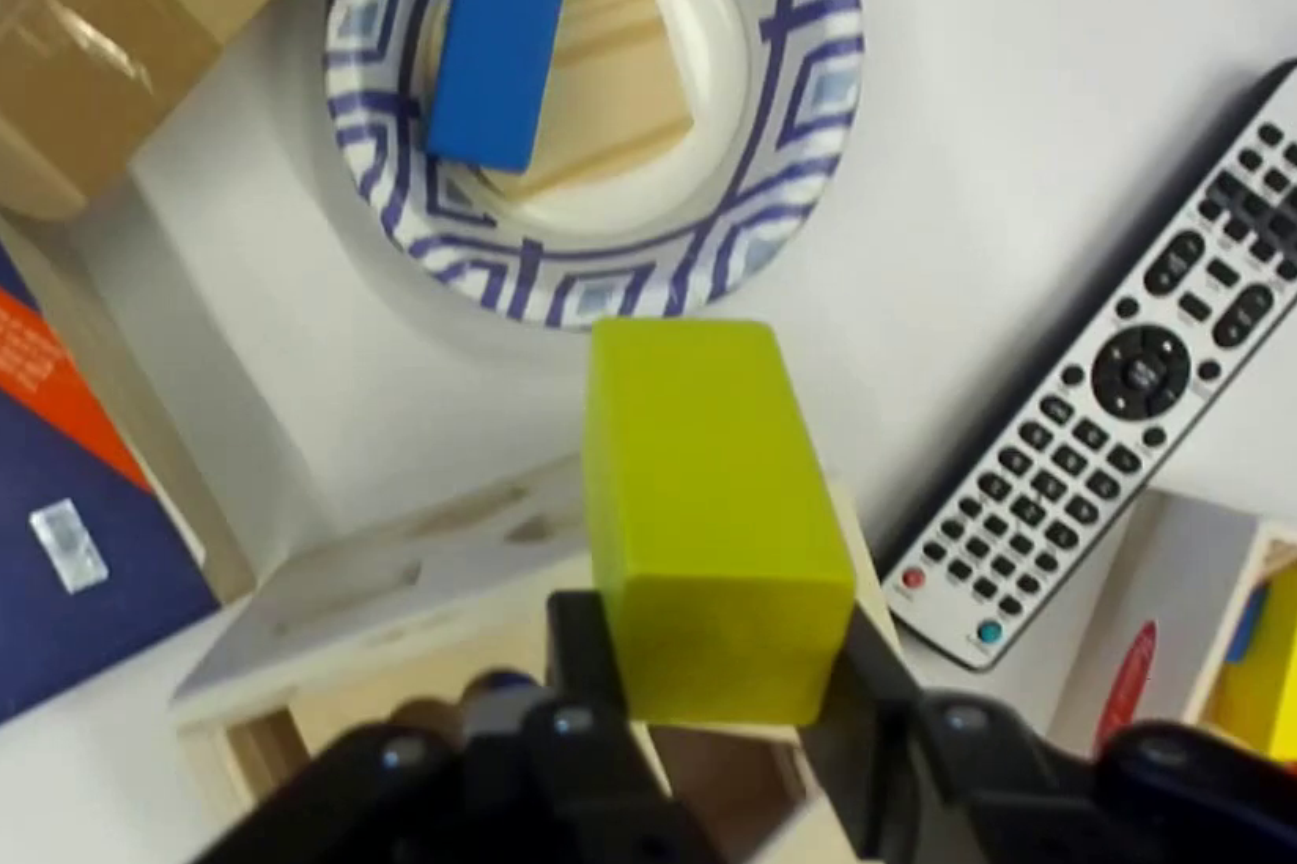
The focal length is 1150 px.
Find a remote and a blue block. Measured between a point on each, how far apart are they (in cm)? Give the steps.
Remote: pixel (1286, 183), depth ≈ 33.8 cm
Blue block: pixel (488, 73), depth ≈ 31.7 cm
Gap across the image ≈ 23.4 cm
Depth gap = 33.8 - 31.7 = 2.1 cm
Total distance = sqrt(gap across the image^2 + depth gap^2) = sqrt(23.4^2 + 2.1^2) = 23.5 cm
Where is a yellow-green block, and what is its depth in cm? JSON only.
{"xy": [720, 548], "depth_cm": 14.5}
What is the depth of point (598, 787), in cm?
11.0
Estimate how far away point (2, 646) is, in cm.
33.9
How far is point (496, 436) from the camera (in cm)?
37.6
